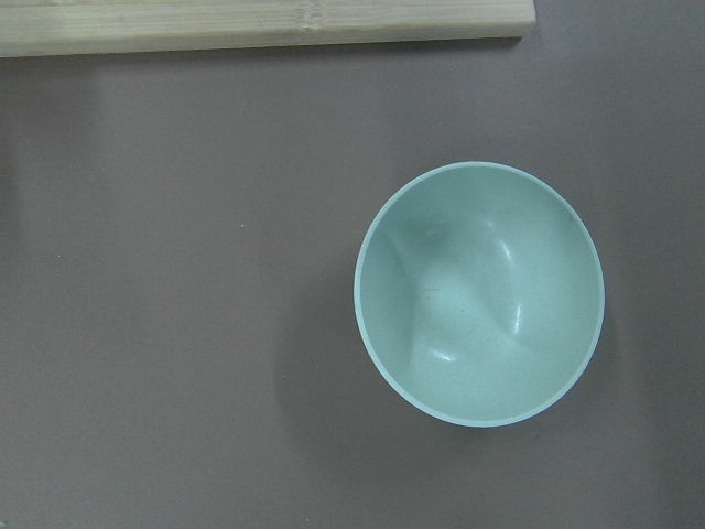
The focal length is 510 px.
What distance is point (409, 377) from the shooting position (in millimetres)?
278

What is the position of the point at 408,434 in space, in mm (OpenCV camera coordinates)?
(33, 100, 303)

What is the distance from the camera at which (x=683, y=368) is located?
337 millimetres

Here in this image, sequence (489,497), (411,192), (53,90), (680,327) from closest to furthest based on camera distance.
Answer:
(411,192), (53,90), (489,497), (680,327)

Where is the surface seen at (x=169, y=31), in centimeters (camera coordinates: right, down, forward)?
(-10.1, -13.0, 28.1)

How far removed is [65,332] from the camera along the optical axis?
27.6 centimetres

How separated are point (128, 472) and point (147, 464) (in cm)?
1.0

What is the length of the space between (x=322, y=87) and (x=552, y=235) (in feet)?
0.53

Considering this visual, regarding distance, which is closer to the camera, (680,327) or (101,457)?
(101,457)

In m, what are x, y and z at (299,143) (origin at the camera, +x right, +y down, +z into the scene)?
(-0.032, -0.074, 0.306)

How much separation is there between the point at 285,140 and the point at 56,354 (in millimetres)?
173

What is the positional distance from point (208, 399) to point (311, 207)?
0.12 meters

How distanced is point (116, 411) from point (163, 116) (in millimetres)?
167

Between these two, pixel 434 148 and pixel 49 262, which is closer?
pixel 49 262

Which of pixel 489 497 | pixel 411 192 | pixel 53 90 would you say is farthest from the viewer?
pixel 489 497

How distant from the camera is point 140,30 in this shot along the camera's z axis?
0.28 metres

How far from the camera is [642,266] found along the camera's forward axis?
0.34 m

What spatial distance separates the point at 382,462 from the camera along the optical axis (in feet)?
0.98

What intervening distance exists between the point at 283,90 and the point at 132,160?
9.6 centimetres

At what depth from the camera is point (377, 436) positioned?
300 millimetres

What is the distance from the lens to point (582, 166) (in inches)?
13.23

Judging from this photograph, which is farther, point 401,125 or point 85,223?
point 401,125

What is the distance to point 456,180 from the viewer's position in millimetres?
272
